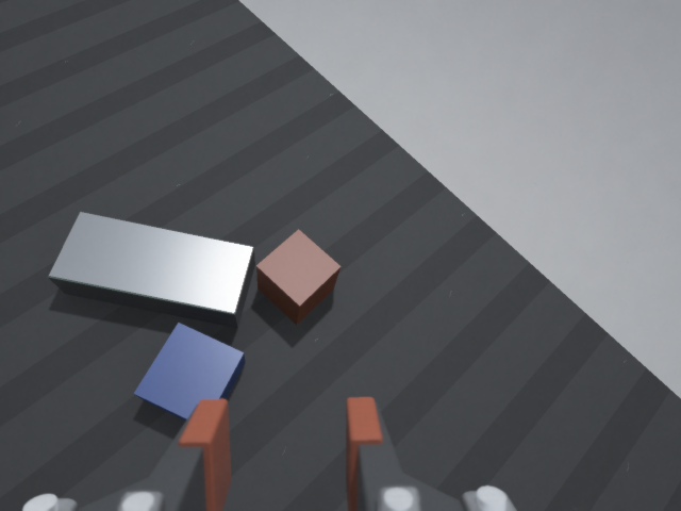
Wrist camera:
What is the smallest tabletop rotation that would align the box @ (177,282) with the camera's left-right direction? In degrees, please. 9
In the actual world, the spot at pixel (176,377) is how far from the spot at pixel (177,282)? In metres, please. 0.057
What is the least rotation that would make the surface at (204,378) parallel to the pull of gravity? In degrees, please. 90
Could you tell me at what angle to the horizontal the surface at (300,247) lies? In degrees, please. 0
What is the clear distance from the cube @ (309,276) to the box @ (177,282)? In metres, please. 0.006
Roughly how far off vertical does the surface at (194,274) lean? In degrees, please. 90
